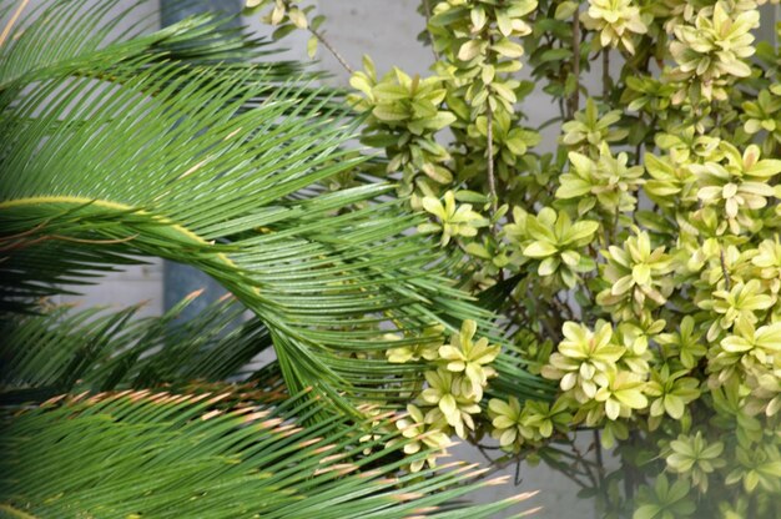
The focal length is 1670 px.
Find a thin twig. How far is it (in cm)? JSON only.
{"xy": [492, 160], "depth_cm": 195.1}
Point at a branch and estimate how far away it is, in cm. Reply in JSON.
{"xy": [575, 64], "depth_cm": 199.5}
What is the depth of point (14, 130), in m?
1.789
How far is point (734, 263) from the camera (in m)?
1.809
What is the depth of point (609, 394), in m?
1.780
